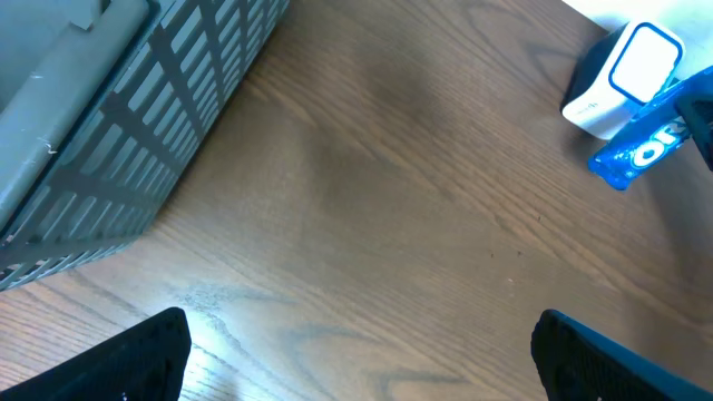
How far must the jaws travel forward to reach the level of the blue packet?
Answer: 296mm
Does the blue packet lie left or right of the jaws?
Answer: Right
